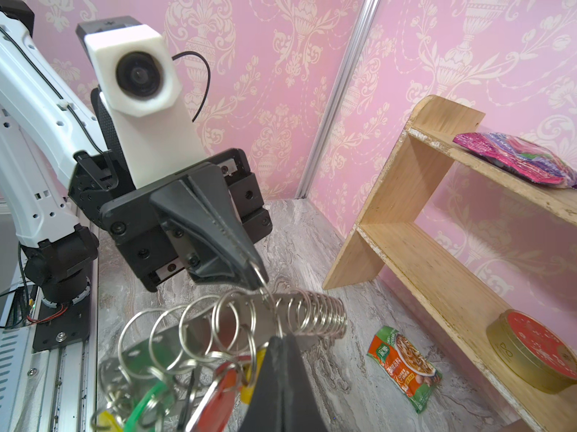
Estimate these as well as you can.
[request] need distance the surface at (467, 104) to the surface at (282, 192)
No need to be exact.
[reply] 657 mm.
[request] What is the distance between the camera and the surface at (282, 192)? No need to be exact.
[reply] 1036 mm.
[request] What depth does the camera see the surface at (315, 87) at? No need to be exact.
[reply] 830 mm.
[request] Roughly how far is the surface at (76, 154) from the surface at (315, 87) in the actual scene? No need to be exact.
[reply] 758 mm.
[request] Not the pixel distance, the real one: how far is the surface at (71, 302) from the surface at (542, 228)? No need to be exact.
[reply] 907 mm.
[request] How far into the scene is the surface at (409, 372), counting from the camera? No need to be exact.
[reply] 539 mm.
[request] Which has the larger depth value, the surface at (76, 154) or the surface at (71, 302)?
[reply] The surface at (71, 302).
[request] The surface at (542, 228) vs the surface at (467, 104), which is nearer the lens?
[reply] The surface at (542, 228).
